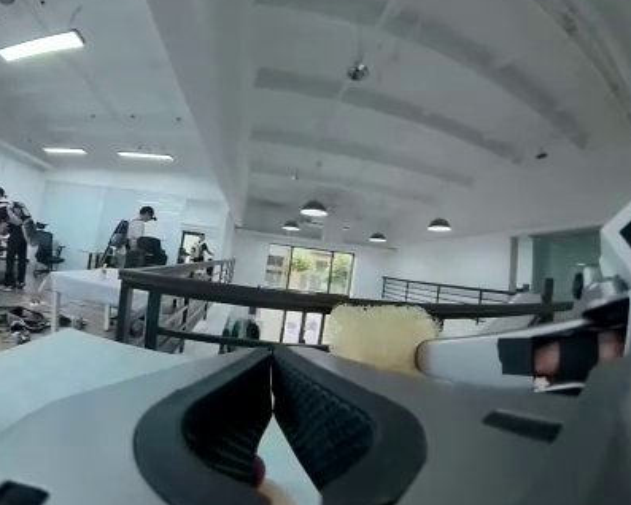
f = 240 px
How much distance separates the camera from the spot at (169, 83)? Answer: 2.52 m
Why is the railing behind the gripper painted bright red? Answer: It isn't red; it's dark.
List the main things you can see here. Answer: gripper jaws, pale yellow spongy item, dark railing, white tables, people, ceiling lights, windows
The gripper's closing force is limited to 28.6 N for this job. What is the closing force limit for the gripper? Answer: The closing force limit is 28.6 N.
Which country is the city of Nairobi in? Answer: Kenya
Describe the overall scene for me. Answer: A gripper with dark, textured jaws is in the foreground of a bright, white-walled indoor space with a high ceiling. A pale yellow, spongy-looking item is held near a dark railing, and people are standing by tables and equipment on the left. Hanging lamps and tall windows are visible in the background.
